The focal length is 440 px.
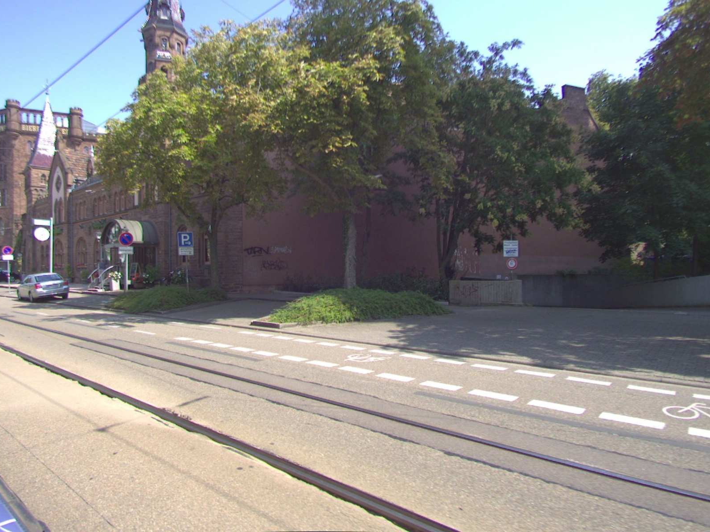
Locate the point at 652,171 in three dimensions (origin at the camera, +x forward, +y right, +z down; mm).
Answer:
(19204, 12161, -3792)

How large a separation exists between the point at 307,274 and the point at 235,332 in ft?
46.8

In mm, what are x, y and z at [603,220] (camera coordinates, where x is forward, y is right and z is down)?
(21640, 11538, -2091)

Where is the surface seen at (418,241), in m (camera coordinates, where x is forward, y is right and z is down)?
(28.71, 4.00, -1.50)

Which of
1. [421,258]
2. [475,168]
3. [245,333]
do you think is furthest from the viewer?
[421,258]

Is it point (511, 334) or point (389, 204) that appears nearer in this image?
point (511, 334)

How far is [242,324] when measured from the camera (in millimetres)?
12764

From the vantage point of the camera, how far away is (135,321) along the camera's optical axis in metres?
13.8

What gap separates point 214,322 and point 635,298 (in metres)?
18.9

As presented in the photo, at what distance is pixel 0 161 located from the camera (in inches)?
2223

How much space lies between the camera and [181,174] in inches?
657

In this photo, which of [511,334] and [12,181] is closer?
[511,334]

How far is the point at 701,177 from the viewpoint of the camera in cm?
1955

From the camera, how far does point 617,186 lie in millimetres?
22831

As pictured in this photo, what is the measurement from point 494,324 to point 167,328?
8867mm

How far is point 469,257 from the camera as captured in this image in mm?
30626

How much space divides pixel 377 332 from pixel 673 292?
51.2ft

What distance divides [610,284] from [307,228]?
2288 cm

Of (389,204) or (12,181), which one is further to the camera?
(12,181)

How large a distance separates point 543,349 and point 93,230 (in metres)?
35.9

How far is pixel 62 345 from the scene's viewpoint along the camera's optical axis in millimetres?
8764

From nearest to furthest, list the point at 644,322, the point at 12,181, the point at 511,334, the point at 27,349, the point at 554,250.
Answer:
the point at 27,349 → the point at 511,334 → the point at 644,322 → the point at 554,250 → the point at 12,181

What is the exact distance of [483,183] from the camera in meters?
17.1
